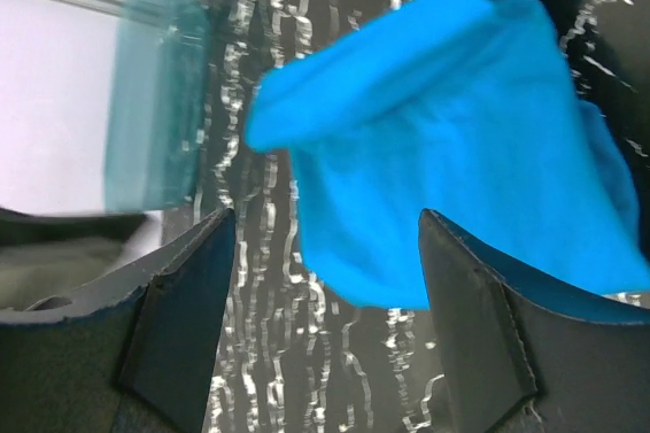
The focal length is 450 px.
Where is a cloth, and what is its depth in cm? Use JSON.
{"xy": [442, 108], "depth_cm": 26.3}
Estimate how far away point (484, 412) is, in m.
0.088
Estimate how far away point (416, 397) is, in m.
0.310
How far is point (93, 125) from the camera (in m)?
0.740
